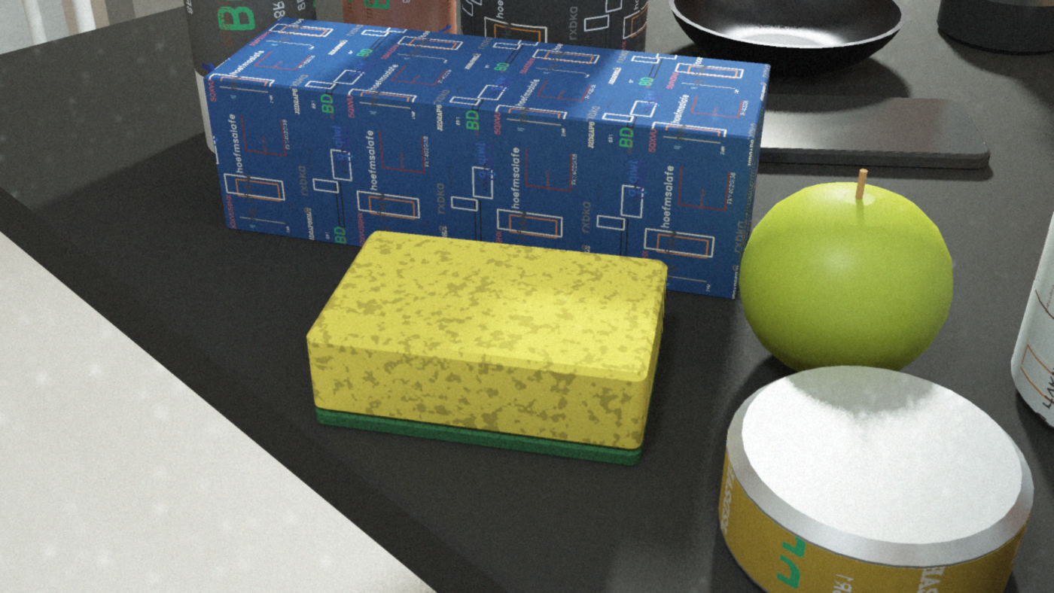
range to the can at [871, 487] (m): 0.32
closer to viewer the phone at [870, 132] vs the box at [491, 144]: box
relative depth the bowl at [791, 30] wrt the spot at pixel [503, 366] (m): 0.34
depth to the spot at pixel [212, 120] (m): 0.48
